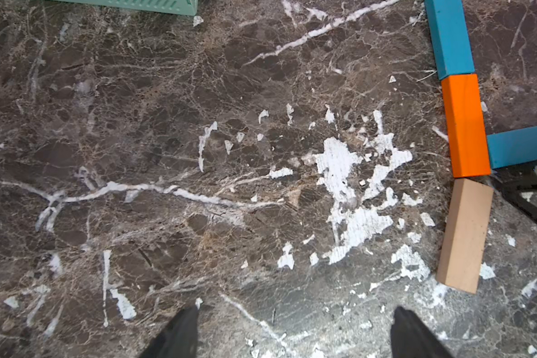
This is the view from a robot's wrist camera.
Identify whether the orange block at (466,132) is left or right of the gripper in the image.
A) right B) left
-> A)
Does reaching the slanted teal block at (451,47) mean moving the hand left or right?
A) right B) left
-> A)
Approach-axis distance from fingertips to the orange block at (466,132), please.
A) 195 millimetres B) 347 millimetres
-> A)
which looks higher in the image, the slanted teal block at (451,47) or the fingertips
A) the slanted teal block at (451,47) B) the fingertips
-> A)
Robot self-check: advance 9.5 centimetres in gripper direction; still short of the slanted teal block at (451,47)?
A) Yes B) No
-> A)
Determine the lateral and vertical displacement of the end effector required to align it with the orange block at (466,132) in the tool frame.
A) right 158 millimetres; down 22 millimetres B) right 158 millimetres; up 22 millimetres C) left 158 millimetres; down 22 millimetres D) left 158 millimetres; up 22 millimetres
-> A)
